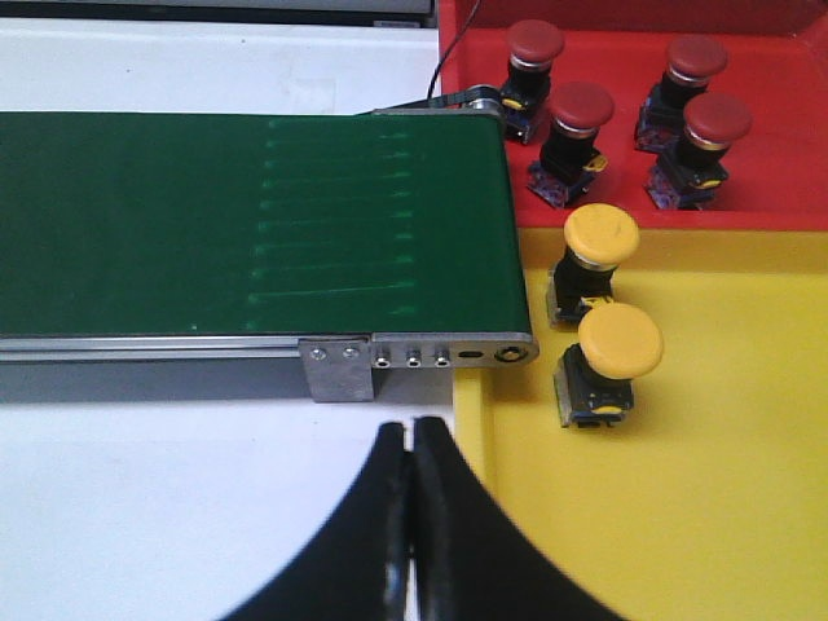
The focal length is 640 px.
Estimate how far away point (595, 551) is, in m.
0.311
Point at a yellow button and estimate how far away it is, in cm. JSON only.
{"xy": [622, 342], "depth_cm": 28.7}
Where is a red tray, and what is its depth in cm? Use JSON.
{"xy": [774, 190], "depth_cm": 44.4}
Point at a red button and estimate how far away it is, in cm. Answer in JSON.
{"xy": [536, 42], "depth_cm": 40.6}
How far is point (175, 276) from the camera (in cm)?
31.1
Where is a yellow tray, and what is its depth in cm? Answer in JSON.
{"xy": [686, 511], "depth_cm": 32.3}
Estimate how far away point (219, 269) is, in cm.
31.4
